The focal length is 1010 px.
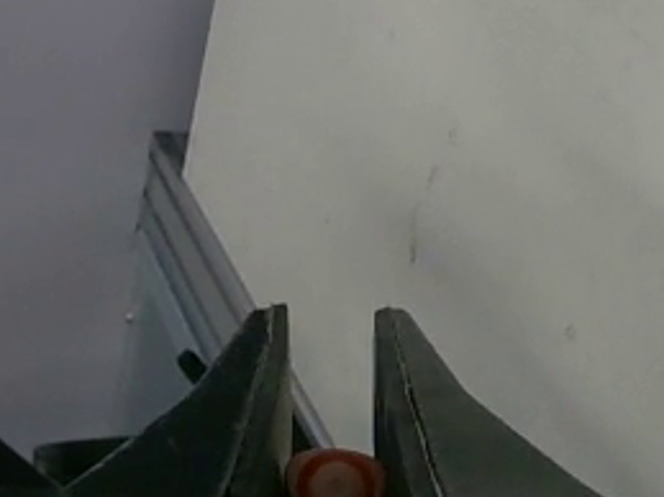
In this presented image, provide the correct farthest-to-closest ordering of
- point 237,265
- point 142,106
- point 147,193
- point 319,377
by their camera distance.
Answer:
point 147,193
point 142,106
point 237,265
point 319,377

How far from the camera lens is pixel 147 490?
0.085 metres

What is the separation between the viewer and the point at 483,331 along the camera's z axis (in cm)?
37.0

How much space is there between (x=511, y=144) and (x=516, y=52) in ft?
0.105

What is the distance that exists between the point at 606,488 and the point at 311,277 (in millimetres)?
213

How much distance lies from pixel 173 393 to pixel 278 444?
58.7 cm

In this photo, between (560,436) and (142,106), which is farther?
(142,106)

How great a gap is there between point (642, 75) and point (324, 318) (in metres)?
0.233

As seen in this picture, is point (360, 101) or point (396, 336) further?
point (360, 101)

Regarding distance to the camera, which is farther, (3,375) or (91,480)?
(3,375)

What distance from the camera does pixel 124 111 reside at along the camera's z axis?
0.662 metres

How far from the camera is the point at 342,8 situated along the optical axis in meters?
0.457

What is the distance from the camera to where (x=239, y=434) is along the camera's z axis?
3.84 inches

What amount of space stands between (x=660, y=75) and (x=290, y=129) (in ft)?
0.840

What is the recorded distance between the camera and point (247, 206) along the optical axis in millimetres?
568

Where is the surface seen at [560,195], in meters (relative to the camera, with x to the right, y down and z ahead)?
(0.074, -0.017, 0.327)

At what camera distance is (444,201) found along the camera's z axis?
38.8cm

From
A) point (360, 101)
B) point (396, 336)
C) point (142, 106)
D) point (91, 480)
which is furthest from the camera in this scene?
point (142, 106)

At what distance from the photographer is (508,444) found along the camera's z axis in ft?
0.311

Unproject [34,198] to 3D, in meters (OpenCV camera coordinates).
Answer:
(-0.199, -0.034, 0.676)

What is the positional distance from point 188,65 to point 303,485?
1.897 ft

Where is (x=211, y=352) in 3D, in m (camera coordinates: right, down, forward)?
(-0.071, 0.060, 0.600)

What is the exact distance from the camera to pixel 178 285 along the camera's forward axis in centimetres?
65.5
